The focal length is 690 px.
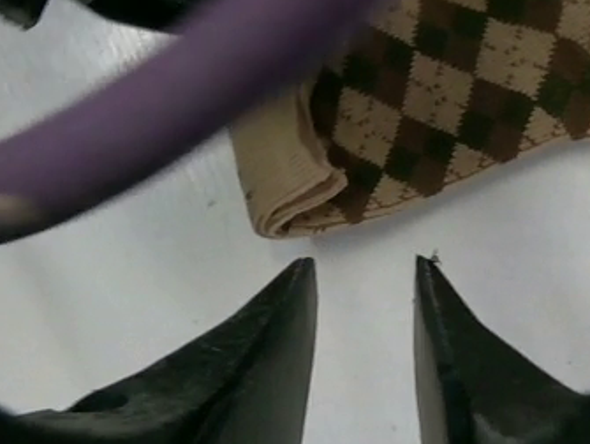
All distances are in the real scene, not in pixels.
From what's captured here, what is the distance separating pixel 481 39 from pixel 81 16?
0.153m

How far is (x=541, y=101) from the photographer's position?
238mm

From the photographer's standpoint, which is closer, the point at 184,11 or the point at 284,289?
the point at 284,289

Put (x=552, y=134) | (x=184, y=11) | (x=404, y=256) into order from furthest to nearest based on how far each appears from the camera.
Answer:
(x=404, y=256) → (x=552, y=134) → (x=184, y=11)

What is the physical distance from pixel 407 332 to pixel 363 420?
0.037m

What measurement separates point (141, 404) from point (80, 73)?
222 millimetres

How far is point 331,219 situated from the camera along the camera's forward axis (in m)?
0.236

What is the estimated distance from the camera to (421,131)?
246 millimetres

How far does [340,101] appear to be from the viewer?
0.819 feet

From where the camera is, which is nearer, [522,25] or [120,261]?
[522,25]

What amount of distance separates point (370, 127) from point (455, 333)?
15.8cm

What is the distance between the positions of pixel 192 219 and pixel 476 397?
0.204m

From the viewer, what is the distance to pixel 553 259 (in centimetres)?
24.8

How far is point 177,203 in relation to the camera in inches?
10.69

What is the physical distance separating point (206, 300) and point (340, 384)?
0.196 feet

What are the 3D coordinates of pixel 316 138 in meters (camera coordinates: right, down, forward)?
(0.007, -0.028, 0.231)

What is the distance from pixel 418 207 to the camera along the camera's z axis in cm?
25.6

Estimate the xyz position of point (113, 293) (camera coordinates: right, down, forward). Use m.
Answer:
(-0.068, 0.027, 0.277)

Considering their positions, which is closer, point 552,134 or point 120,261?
point 552,134

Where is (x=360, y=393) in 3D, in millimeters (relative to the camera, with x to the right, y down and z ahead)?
(25, 64, 262)

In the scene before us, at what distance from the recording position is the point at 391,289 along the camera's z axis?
0.259 m

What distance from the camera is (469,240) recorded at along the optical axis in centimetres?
25.3

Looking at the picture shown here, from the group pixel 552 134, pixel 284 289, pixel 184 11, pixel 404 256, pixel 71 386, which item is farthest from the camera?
pixel 71 386
